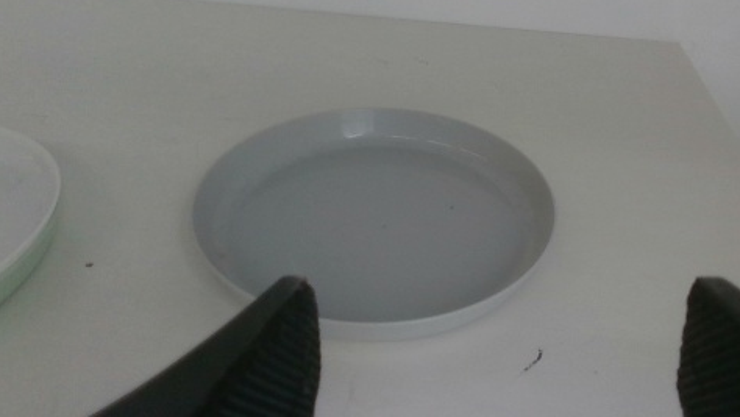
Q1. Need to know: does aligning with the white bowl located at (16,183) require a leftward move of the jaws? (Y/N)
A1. Y

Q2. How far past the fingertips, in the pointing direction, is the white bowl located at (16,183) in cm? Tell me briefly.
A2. Close to 25.4 centimeters.

